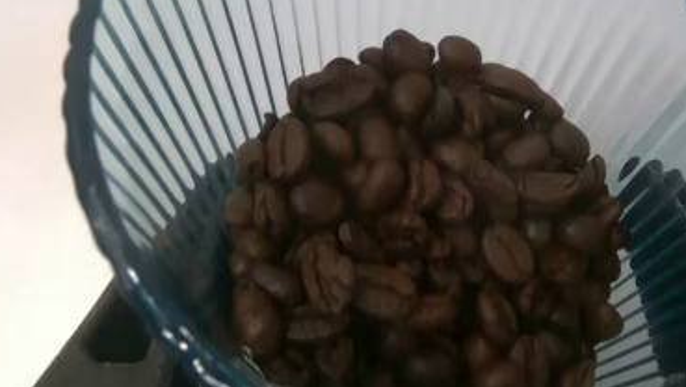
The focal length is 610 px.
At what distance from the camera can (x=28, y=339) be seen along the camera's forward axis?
0.608 ft

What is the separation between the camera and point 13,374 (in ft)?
0.593

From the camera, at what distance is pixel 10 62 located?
9.19 inches

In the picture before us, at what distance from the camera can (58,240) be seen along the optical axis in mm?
200

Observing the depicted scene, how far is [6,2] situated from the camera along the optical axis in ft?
0.811

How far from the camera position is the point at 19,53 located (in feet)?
0.773

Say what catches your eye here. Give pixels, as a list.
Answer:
- solid (424,235)

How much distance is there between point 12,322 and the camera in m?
0.188

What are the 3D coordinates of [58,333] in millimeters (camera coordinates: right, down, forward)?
(-85, 42, 186)

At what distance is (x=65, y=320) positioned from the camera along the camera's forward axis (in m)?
0.188
